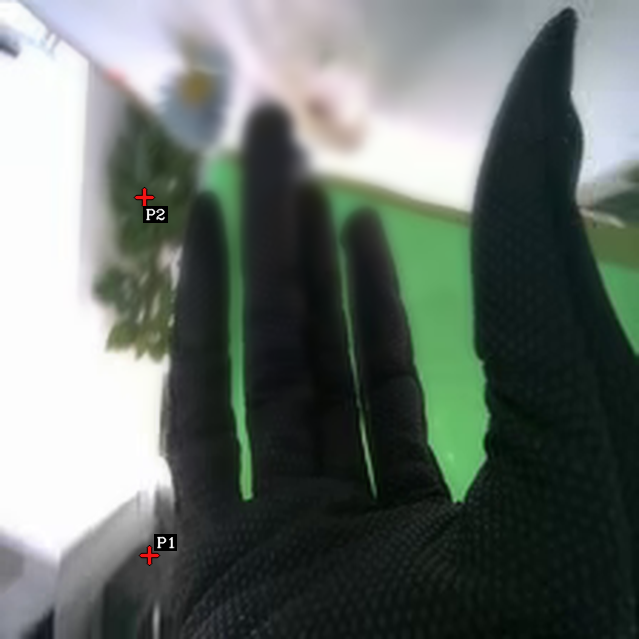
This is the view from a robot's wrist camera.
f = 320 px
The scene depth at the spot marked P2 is 255 centimetres.
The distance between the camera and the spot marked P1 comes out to 333 centimetres.
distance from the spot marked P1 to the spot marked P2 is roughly 211 centimetres
